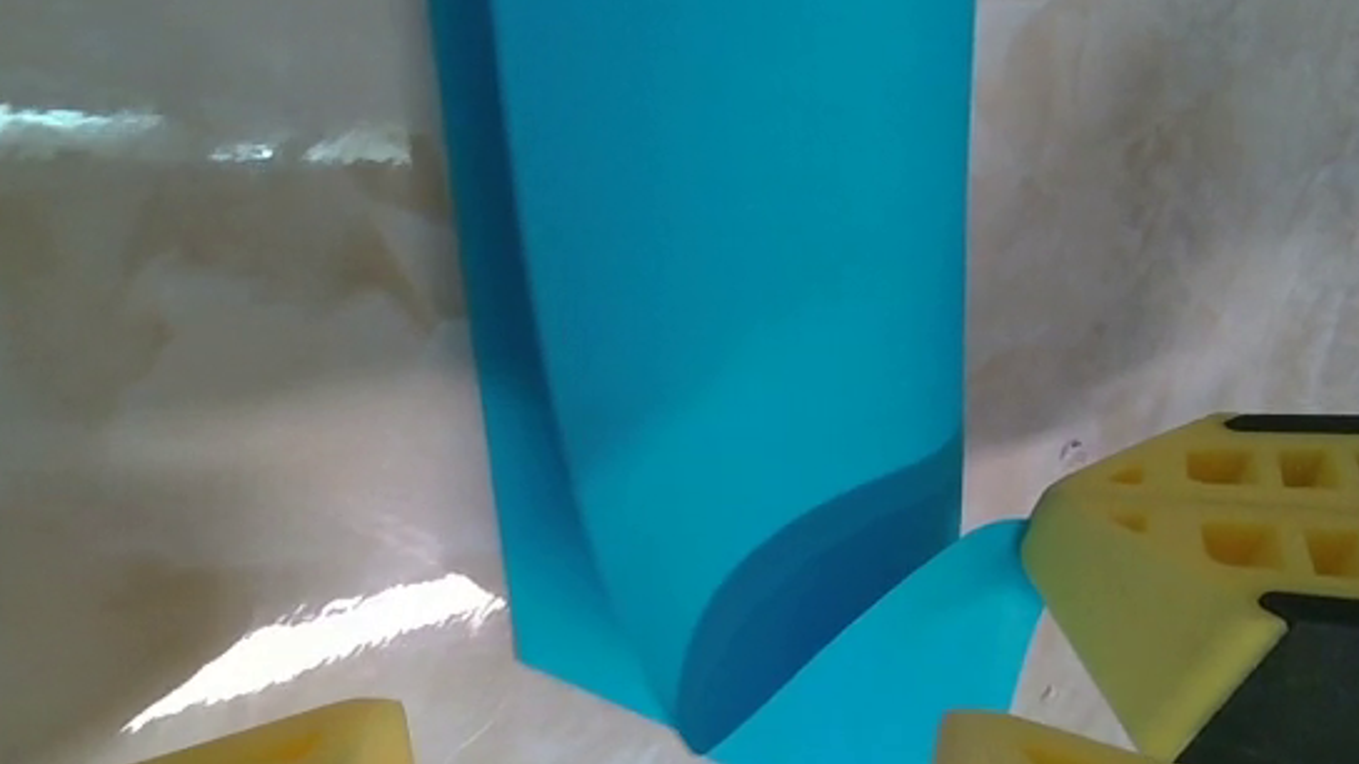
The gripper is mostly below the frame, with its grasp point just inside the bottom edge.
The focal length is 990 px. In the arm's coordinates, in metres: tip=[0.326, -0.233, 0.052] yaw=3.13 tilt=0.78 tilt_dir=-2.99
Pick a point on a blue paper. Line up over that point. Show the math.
Blue paper: pixel (700, 21)
Where the gripper would land: (460, 603)
Gap right in the image ≈ 0.036 m
Gap up in the image ≈ 0.065 m
Image right, in the arm's axes = (cos(yaw), sin(yaw)) = (cos(3.13), sin(3.13)) = (-1.000, 0.012)
Image up, in the arm's axes = (-sin(yaw), cos(yaw)) = (-0.012, -1.000)
Move = gap right × image right + gap up × image up = 0.036 × (-1.000, 0.012) + 0.065 × (-0.012, -1.000) = (-0.037, -0.065) m
Target = tip + move = (0.326, -0.233) + (-0.037, -0.065) = (0.289, -0.298) m
Length of the move = √((-0.037)² + (-0.065)²) = 0.075 m
Already lined up (within 0.02 m)? 0.075 ≥ 0.02, so no
